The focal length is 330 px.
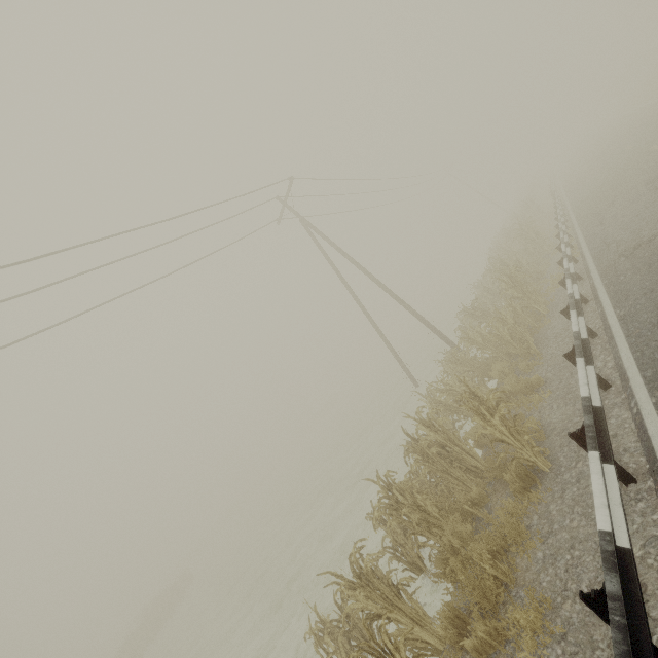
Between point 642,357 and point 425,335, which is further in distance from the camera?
point 425,335

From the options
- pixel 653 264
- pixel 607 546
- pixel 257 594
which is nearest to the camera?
pixel 607 546

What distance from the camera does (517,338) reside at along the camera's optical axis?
9.30 meters

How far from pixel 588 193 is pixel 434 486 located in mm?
18872

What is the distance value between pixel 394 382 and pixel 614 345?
80.0 feet

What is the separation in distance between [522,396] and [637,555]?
4342 millimetres

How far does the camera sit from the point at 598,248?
1046cm

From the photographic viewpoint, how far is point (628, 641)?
2.20m

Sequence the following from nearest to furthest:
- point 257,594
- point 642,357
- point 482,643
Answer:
1. point 482,643
2. point 642,357
3. point 257,594

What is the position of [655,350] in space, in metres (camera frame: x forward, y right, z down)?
(5.12, 5.08, 0.33)

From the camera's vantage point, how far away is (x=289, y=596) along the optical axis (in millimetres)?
12586

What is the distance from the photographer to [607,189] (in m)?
15.0

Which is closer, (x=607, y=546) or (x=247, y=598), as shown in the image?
(x=607, y=546)

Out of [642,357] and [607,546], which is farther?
[642,357]

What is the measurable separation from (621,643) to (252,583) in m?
20.6

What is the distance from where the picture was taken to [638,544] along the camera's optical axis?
3471 mm

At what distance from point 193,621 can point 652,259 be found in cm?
3066

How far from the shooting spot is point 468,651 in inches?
164

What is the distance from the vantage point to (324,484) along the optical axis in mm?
21438

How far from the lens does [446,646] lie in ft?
14.9
